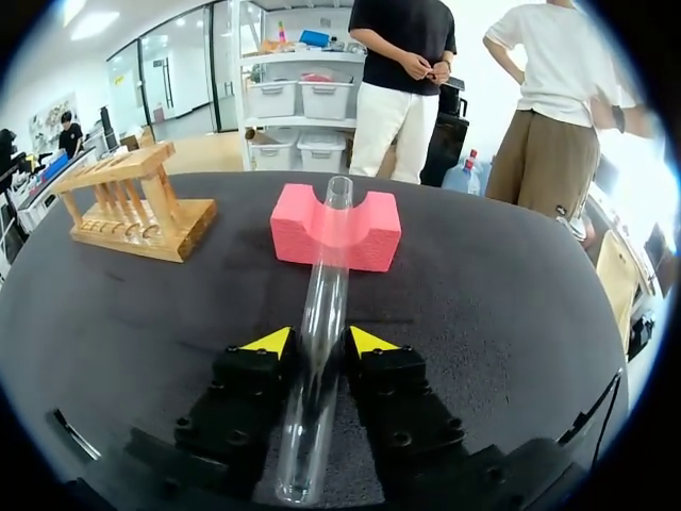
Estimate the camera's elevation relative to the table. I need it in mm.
120
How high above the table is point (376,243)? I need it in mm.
26
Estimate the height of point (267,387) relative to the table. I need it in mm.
43
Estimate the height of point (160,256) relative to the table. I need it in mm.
0
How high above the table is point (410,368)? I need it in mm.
44
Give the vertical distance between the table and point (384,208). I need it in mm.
39
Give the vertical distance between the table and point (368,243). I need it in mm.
25
